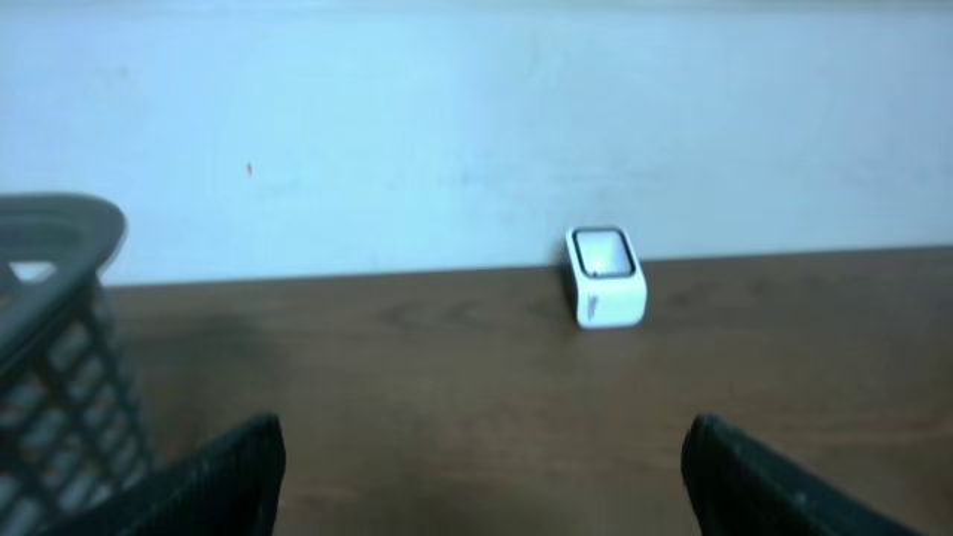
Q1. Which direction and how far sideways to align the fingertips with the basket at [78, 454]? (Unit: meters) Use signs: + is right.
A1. -0.211

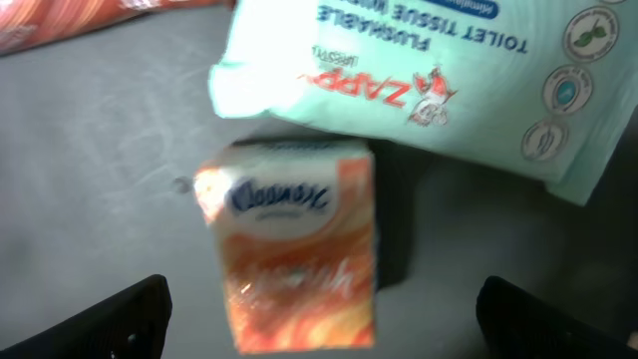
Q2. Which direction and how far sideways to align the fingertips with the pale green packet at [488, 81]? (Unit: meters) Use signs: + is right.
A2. +0.052

